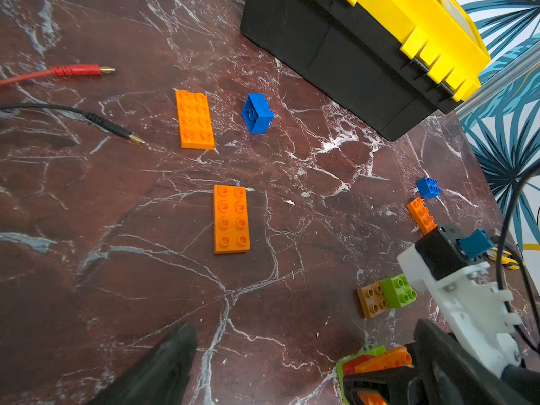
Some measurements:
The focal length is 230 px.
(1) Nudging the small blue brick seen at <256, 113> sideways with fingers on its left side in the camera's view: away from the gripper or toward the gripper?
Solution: Toward the gripper
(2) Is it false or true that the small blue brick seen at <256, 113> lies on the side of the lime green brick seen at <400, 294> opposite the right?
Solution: True
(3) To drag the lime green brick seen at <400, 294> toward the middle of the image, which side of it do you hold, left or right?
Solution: Left
